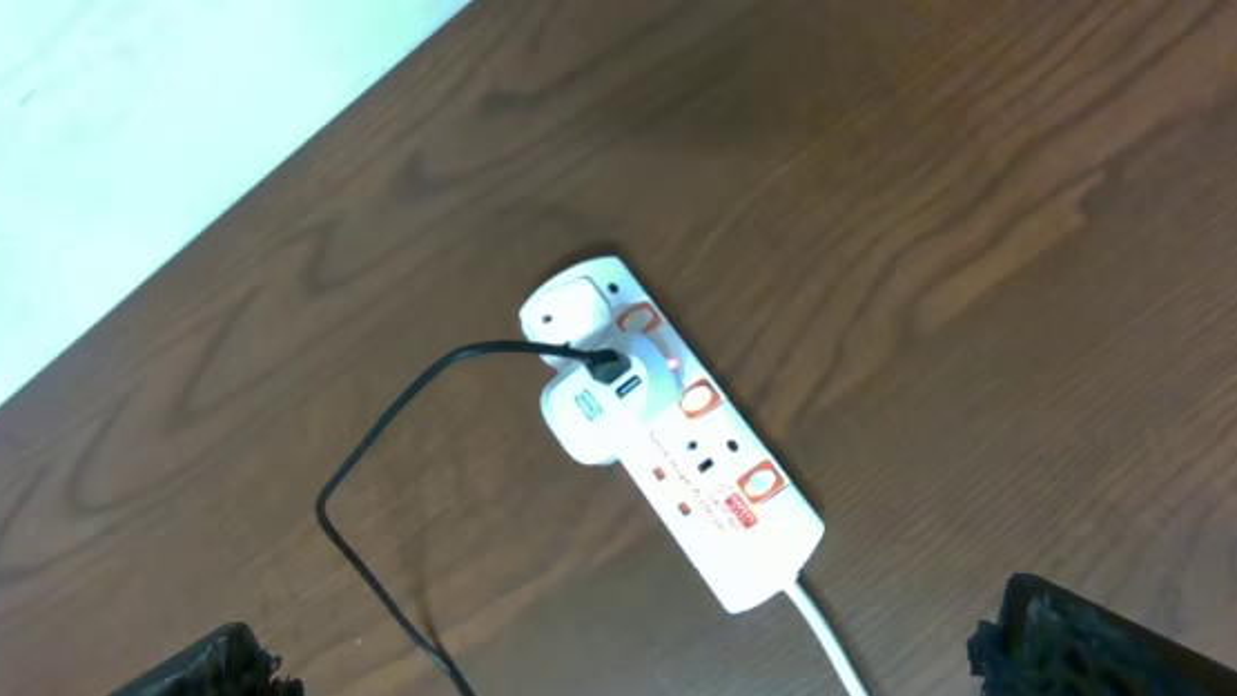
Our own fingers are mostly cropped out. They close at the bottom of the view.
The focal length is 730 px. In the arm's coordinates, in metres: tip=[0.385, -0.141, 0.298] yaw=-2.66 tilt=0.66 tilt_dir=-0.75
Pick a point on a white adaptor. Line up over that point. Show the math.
White adaptor: at (651, 420)
Going straight down, the gripper lands at: (747, 571)
Offset right in the picture ≈ -0.043 m
Offset up in the picture ≈ 0.073 m
Picture right, in the arm's axes = (cos(yaw), sin(yaw)) = (cos(-2.66), sin(-2.66)) = (-0.886, -0.463)
Picture up, in the arm's axes = (-sin(yaw), cos(yaw)) = (0.463, -0.886)
Move = offset right × picture right + offset up × picture up = -0.043 × (-0.886, -0.463) + 0.073 × (0.463, -0.886) = (0.072, -0.045) m
New position = tip + move = (0.385, -0.141) + (0.072, -0.045) = (0.457, -0.186) m
Distance to move = √(0.072² + (-0.045)²) = 0.085 m
Lined up before the move (within 0.02 m)? 0.085 ≥ 0.02, so no
